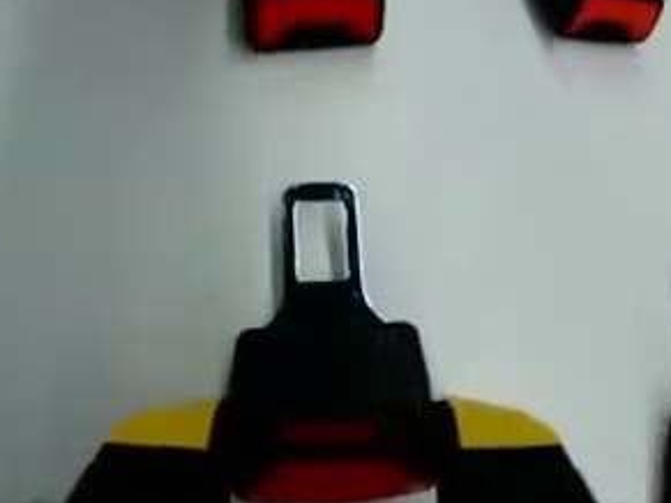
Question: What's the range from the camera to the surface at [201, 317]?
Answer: 0.139m

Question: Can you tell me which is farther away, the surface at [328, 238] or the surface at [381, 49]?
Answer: the surface at [381, 49]

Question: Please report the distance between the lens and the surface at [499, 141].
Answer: 0.159m

